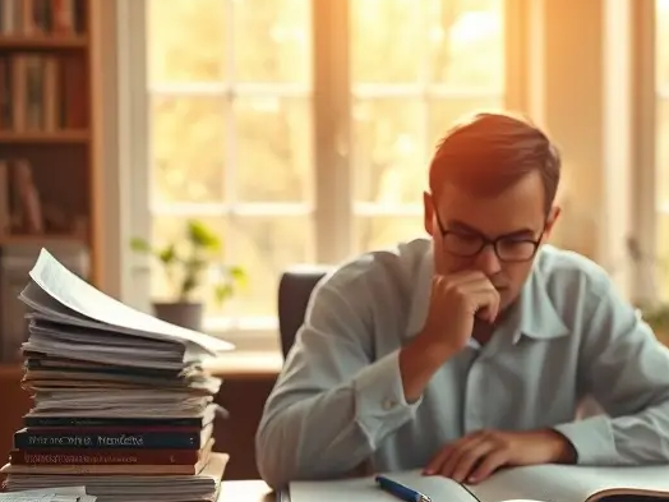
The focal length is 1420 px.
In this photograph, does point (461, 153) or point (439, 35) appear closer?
point (461, 153)

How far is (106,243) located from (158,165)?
320mm

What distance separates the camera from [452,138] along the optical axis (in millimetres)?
2087

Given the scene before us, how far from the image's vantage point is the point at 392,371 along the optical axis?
6.34 ft

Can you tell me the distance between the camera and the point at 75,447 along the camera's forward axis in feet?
5.18

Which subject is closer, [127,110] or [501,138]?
[501,138]

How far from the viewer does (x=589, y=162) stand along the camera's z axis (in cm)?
440

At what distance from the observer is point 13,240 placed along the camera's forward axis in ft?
13.6

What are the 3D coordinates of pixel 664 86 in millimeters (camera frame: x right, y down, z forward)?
(1073, -538, 4577)

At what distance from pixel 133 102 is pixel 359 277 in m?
2.40

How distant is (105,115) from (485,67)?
1.20 meters

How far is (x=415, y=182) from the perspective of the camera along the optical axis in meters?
4.55

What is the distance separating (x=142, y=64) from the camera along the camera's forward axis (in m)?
4.45

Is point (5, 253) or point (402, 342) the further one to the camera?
point (5, 253)

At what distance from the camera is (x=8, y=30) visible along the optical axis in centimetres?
414

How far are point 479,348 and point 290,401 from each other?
15.5 inches

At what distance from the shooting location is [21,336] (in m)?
4.14

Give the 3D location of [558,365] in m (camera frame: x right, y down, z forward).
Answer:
(0.36, 0.19, 2.27)

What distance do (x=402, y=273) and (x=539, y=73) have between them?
7.58 feet

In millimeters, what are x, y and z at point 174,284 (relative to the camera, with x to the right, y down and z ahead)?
(-485, 103, 4396)

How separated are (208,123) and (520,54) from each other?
102 cm
